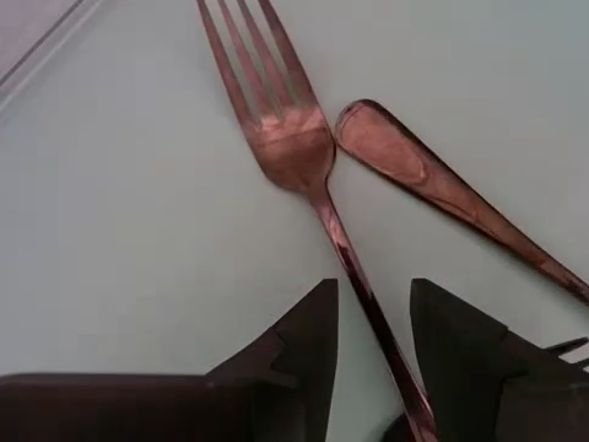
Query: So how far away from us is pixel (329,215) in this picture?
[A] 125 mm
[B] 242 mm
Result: A
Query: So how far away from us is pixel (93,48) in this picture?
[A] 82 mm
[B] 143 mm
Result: B
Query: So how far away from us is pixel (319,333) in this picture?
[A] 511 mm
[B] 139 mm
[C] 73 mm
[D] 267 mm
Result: C
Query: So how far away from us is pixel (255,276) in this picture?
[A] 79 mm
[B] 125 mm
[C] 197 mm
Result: B
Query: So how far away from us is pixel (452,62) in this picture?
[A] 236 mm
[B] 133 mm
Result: B
